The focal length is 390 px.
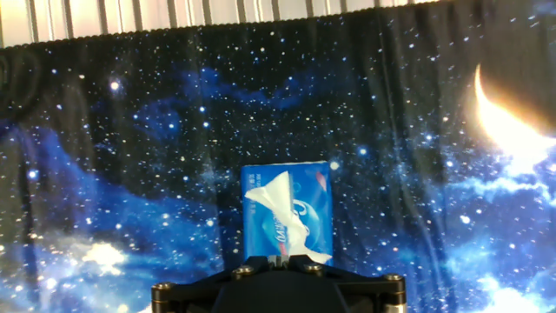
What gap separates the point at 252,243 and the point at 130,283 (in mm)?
152

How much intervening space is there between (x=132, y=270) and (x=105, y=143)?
5.80 inches

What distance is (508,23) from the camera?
18.51 inches

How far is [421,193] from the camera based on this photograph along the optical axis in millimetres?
457

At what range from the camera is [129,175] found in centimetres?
44.6

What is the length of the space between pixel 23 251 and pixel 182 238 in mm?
176

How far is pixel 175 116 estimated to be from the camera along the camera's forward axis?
0.451m

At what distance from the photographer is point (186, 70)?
45.4 centimetres

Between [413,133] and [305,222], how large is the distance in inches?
6.78

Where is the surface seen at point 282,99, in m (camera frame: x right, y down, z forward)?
(0.002, -0.073, 0.456)

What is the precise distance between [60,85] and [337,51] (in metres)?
0.320

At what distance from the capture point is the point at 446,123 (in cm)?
46.2

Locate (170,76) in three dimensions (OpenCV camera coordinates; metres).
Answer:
(-0.127, -0.098, 0.453)

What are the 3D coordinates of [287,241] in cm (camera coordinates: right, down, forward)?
(0.7, 8.0, 39.4)

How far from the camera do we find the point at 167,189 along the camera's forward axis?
447 mm

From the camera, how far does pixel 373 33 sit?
464 mm

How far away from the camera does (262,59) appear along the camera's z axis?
0.458m

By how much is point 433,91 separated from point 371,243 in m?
0.193
